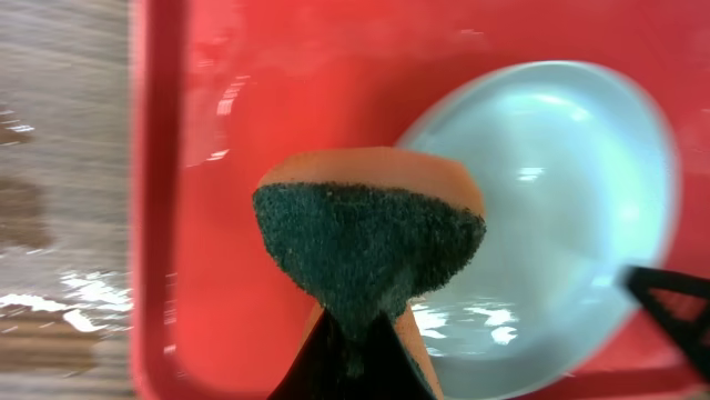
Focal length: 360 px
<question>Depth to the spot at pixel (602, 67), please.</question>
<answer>0.184 meters</answer>
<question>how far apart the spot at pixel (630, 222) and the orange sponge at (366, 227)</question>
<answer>0.203 meters</answer>
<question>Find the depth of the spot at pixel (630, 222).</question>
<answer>0.203 meters</answer>
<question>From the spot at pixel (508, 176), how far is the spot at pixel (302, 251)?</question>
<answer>0.147 meters</answer>
